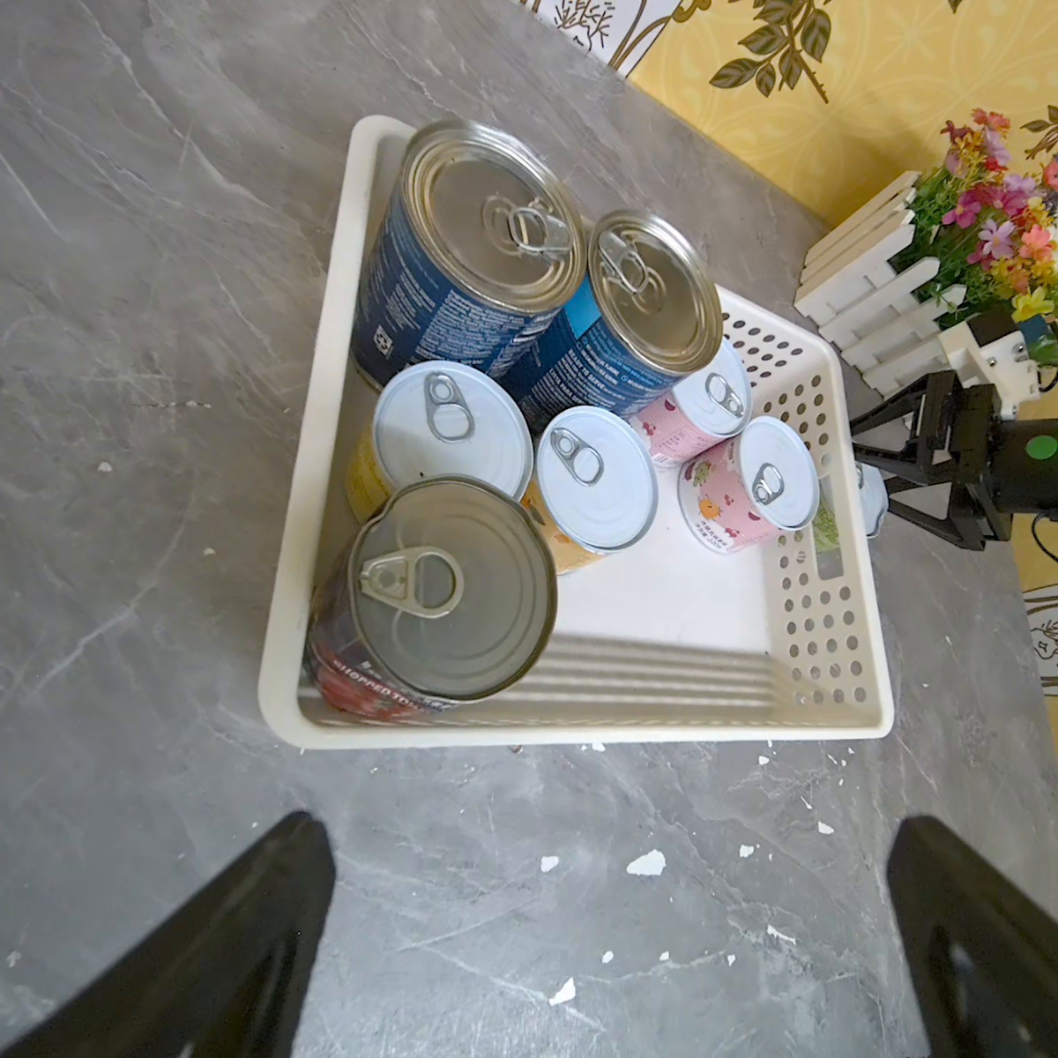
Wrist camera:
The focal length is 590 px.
Let's figure out how wide the blue can seen at (475, 270) is. Give it in centimeters. Answer: 8.2 cm
Between the white basket and the yellow-orange label seen at (575, 553), what's closest to the camera? Answer: the yellow-orange label
What's the as-the-crow-flies distance from the blue can seen at (475, 270) to the white basket seen at (698, 644) in centimeters? Answer: 26.3 cm
What's the range from the camera to the blue can seen at (475, 270) in centimeters? Answer: 24.1 cm
